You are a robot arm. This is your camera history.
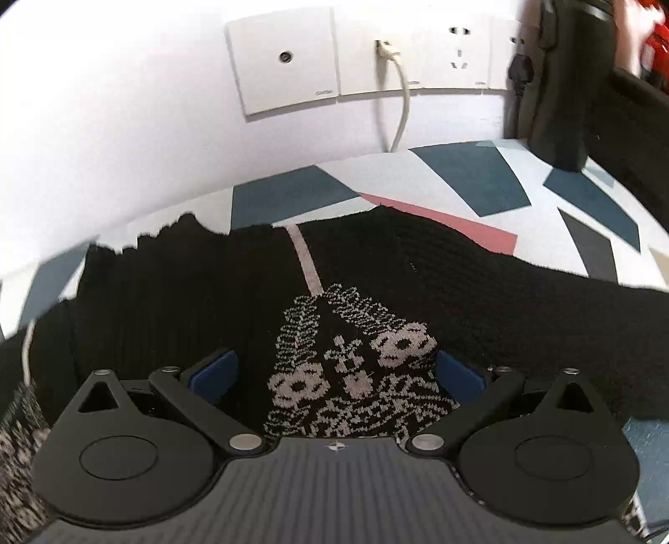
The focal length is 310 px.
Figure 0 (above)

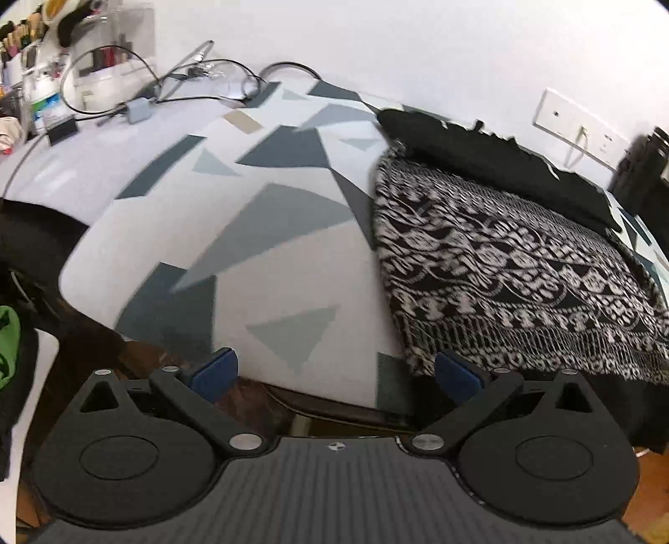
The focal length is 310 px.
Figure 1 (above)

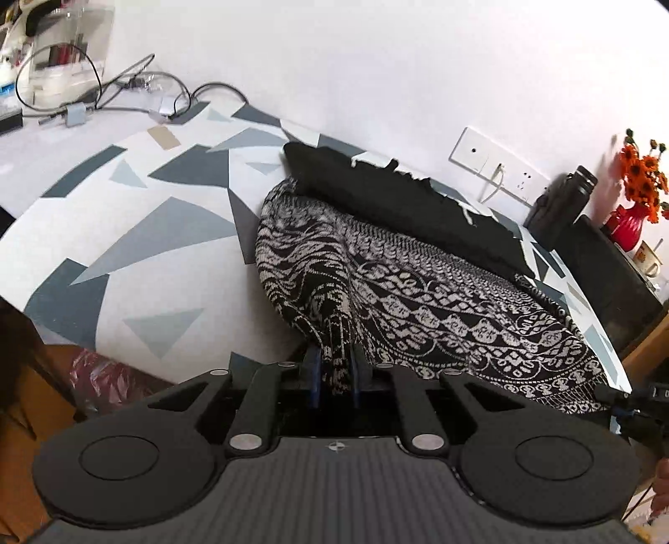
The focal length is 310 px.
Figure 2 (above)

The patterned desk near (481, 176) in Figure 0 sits twenty-four centimetres from the camera.
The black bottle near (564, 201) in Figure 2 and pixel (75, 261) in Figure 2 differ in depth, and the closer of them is pixel (75, 261) in Figure 2.
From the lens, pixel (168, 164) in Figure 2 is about thirty-four centimetres away.
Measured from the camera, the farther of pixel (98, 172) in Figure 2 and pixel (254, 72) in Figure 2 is pixel (254, 72) in Figure 2.
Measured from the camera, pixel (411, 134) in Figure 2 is sixty centimetres away.
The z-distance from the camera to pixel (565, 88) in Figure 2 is forty-eight centimetres.
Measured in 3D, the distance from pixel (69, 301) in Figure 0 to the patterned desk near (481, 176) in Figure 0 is thirty-six centimetres.
